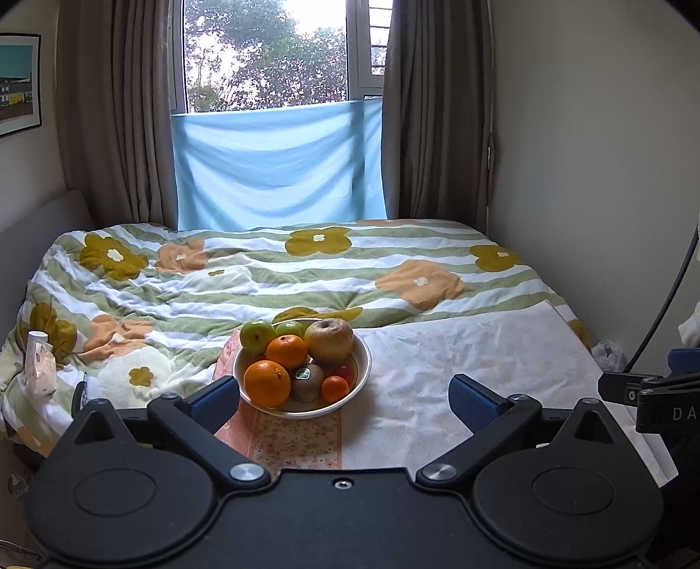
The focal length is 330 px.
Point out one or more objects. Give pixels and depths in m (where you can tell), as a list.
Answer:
- kiwi [307,381]: 0.411 m
- pale cloth [460,367]
- small carton [40,363]
- brownish apple [329,342]: 0.448 m
- small mandarin [335,388]: 0.406 m
- flowered quilt [263,272]: 1.104 m

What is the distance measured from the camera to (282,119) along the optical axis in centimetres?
142.7

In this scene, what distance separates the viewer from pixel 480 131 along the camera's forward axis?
4.428 ft

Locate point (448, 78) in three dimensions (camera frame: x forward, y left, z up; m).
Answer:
(1.210, -0.497, 1.067)

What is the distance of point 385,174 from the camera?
1.543 m

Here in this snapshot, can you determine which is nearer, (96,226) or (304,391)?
(304,391)

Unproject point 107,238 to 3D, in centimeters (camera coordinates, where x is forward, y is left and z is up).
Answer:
(109.7, 99.5, 27.8)

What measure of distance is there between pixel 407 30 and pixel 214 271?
1394 millimetres

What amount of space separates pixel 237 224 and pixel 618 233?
1.730m

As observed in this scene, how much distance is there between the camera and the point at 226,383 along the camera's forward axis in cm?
13.2

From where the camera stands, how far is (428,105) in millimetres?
1299

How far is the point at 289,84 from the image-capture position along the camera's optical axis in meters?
1.348

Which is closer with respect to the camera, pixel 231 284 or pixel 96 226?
pixel 231 284

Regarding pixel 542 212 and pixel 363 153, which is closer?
pixel 542 212

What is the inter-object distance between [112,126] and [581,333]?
6.676ft

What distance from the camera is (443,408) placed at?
410 mm

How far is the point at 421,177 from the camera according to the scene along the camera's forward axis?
1.515m

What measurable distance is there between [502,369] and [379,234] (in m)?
0.944
